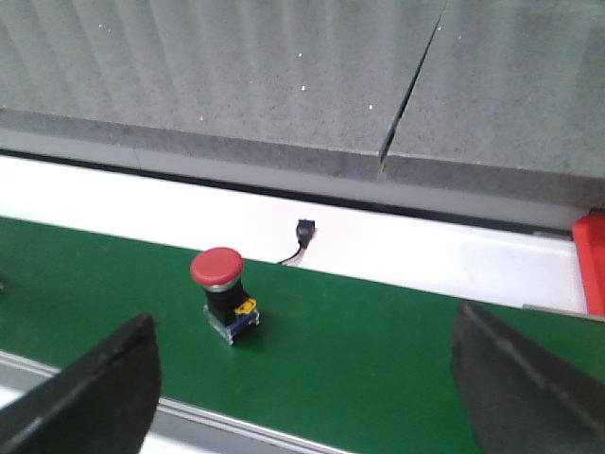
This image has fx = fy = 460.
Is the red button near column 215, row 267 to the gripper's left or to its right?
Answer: Left
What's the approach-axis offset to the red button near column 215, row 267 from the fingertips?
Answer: About 18.9 cm
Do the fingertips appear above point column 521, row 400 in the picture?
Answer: Yes
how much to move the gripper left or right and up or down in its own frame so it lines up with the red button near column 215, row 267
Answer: 6.3 cm to the left / 7.4 cm down
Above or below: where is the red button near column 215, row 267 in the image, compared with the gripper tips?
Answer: Above
